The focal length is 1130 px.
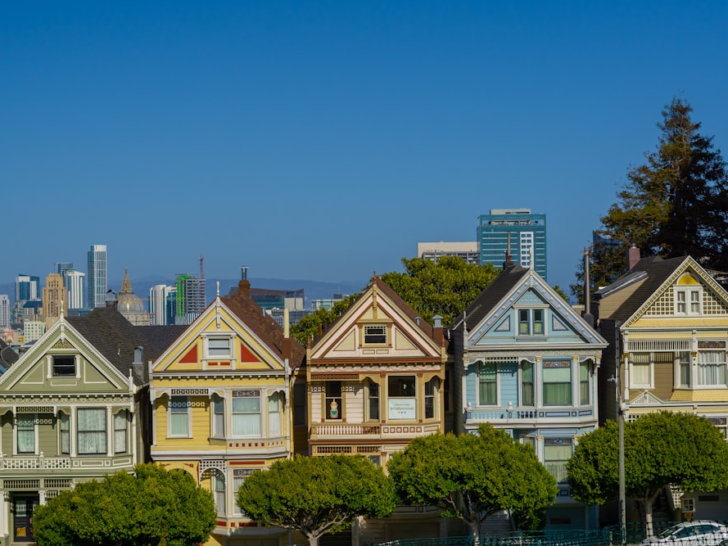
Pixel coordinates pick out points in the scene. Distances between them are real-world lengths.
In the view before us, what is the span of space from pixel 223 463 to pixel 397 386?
769cm

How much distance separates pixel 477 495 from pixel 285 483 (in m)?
7.10

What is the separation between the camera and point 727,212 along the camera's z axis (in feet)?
221

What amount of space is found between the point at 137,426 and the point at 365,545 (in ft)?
34.3

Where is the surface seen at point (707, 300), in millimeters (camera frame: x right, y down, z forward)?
(14205, 1116, 46424)

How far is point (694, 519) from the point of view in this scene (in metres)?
47.2

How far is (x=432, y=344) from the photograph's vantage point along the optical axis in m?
45.8

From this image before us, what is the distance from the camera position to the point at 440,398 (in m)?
46.6

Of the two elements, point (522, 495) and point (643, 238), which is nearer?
point (522, 495)

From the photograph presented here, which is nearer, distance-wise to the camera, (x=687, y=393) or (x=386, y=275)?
(x=687, y=393)

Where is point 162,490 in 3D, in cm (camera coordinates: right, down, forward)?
(-716, 775, 4012)

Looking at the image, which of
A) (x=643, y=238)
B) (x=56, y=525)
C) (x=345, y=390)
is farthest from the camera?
(x=643, y=238)

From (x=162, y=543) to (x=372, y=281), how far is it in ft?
44.9

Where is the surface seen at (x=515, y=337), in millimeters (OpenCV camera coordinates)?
(6136, 2620, 45579)

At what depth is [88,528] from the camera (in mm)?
38917

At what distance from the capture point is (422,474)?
134ft

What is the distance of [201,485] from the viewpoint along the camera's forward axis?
45.3 metres

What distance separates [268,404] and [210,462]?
3.23 metres

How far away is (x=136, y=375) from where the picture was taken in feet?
153

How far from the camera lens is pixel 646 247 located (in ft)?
229

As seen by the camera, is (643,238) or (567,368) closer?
(567,368)

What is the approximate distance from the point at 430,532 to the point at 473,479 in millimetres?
6138

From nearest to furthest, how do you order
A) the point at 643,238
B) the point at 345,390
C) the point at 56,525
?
the point at 56,525 < the point at 345,390 < the point at 643,238
